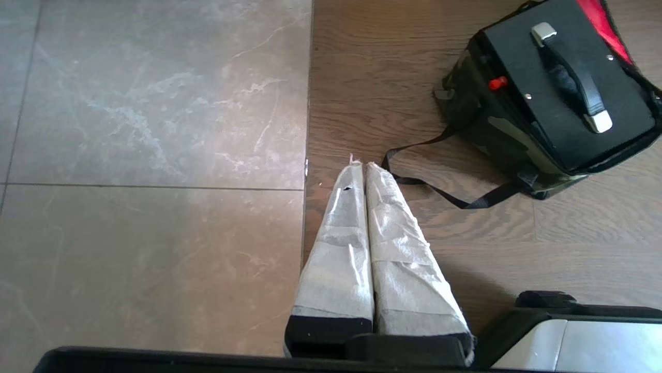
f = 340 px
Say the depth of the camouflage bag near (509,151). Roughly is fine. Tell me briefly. The camouflage bag near (509,151) is at a depth of 0.58m.
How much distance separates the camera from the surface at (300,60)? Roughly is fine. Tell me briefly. Relative to the camera, the surface at (300,60) sits at a depth of 0.71m.
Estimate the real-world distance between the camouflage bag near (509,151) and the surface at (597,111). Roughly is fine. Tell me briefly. The distance from the camouflage bag near (509,151) to the surface at (597,111) is 0.13m.
